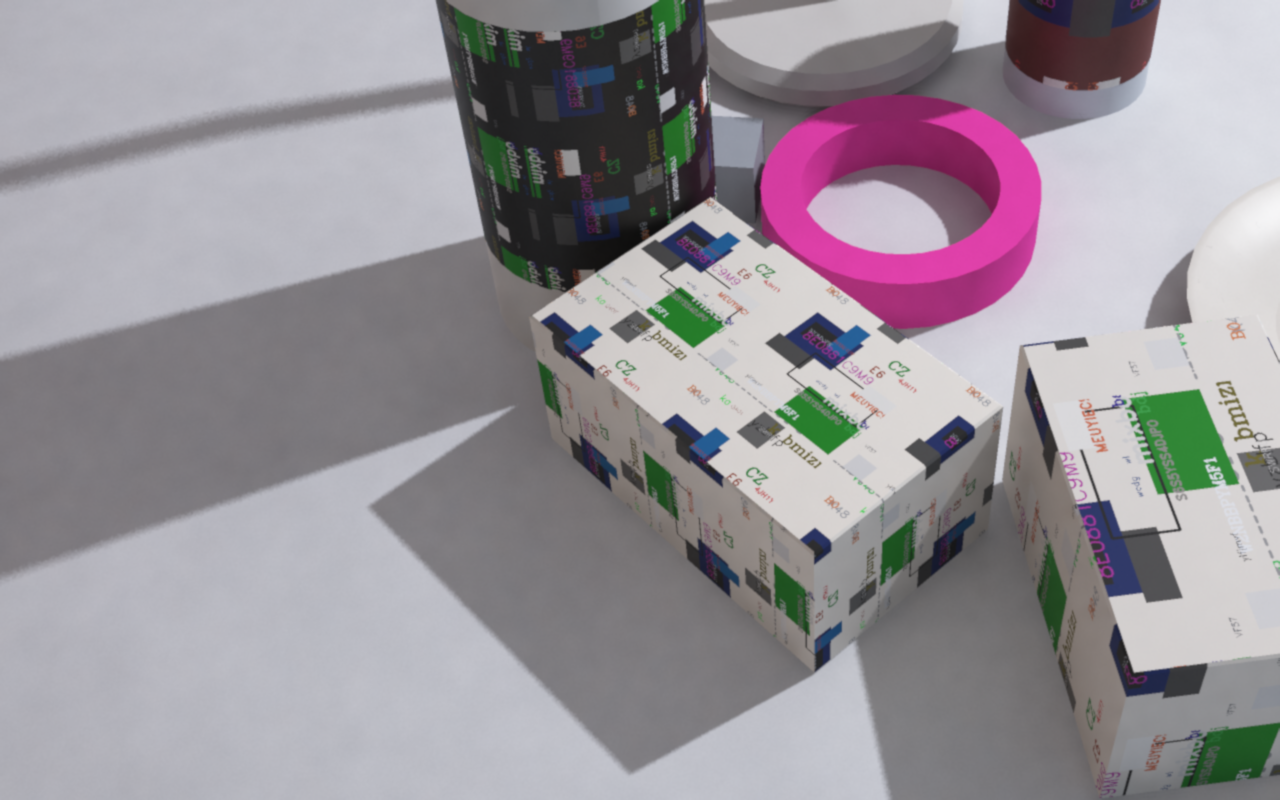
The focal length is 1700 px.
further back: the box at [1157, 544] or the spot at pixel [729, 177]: The spot at pixel [729, 177].
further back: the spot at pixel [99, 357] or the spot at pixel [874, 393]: The spot at pixel [99, 357].
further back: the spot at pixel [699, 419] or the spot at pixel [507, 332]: The spot at pixel [507, 332].
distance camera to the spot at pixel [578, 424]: 59 centimeters.
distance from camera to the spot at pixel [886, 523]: 52 centimeters.
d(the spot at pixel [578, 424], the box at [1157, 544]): 20 centimeters.
